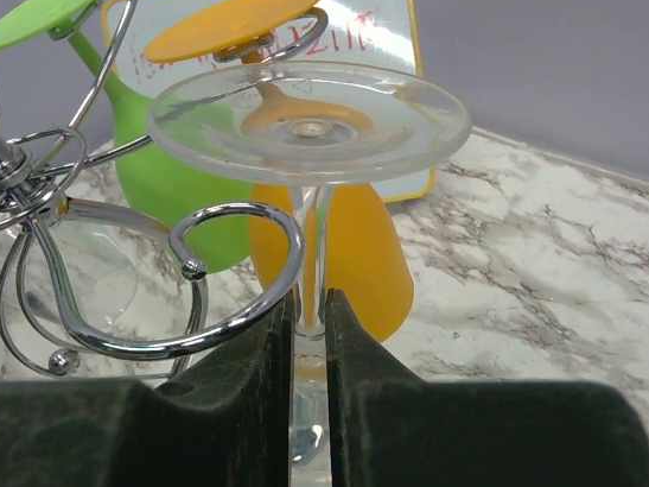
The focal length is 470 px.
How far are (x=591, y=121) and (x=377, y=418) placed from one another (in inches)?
24.33

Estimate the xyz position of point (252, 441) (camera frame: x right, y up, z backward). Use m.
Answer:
(-0.010, -0.028, -0.065)

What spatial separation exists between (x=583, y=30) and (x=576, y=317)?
301mm

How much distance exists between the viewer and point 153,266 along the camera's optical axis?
569mm

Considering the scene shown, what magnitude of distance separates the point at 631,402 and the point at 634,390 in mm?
12

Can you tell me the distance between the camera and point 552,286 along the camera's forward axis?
0.46 metres

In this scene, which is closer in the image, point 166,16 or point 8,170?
point 8,170

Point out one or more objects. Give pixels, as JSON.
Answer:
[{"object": "chrome wine glass rack", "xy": [230, 263]}, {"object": "clear wine glass", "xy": [307, 118]}]

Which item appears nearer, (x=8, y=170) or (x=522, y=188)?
(x=8, y=170)

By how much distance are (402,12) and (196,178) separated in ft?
1.18

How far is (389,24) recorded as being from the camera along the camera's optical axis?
1.652ft

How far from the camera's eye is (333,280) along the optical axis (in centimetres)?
21.3

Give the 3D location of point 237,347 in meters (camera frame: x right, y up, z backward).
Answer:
(-0.018, -0.021, -0.095)

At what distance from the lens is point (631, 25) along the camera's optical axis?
0.45 m

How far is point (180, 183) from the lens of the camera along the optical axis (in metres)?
0.26

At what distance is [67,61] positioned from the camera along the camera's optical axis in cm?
72.6

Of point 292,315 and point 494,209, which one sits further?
point 494,209

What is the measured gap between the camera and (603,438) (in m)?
0.03
